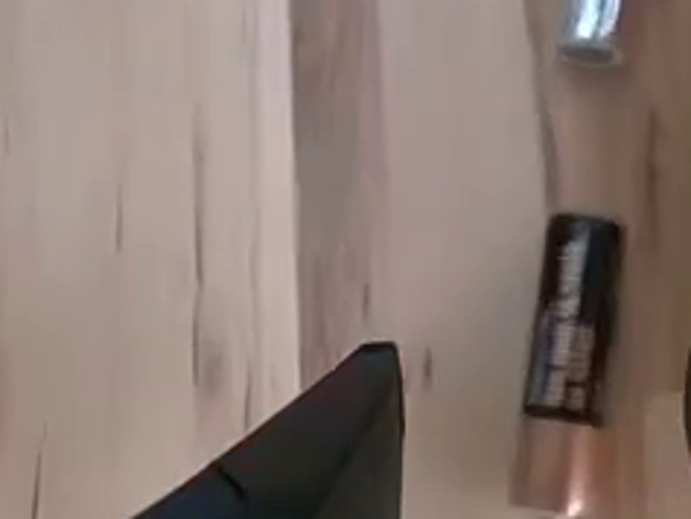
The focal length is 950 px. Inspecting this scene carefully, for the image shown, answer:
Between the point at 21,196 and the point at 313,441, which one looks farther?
the point at 21,196

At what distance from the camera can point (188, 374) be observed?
0.548ft

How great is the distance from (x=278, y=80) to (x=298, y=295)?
0.129 feet

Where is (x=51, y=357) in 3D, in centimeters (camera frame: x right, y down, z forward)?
(-5.0, 1.7, 17.0)

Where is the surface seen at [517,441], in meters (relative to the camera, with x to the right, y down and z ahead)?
(0.029, 0.031, 0.159)

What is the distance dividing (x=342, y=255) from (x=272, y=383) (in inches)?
0.98

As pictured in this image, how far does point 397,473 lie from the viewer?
0.314 feet

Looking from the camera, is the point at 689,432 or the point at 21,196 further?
the point at 21,196

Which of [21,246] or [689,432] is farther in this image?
[21,246]

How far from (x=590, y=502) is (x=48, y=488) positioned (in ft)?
0.298

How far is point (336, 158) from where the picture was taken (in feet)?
0.556

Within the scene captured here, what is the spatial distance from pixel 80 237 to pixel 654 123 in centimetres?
10.3

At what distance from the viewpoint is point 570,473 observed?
0.512 feet

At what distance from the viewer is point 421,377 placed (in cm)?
16.2

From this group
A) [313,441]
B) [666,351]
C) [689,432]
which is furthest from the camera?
[666,351]

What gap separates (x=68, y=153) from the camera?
17.5cm

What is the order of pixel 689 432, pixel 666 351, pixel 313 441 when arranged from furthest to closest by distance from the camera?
pixel 666 351 → pixel 689 432 → pixel 313 441

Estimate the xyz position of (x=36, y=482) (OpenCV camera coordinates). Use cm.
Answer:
(-5.1, 3.7, 16.8)

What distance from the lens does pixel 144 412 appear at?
16.7 cm

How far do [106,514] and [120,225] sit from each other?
49mm

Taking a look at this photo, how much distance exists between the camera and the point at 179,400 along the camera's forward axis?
167 millimetres

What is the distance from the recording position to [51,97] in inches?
6.98

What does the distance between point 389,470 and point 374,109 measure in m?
0.091
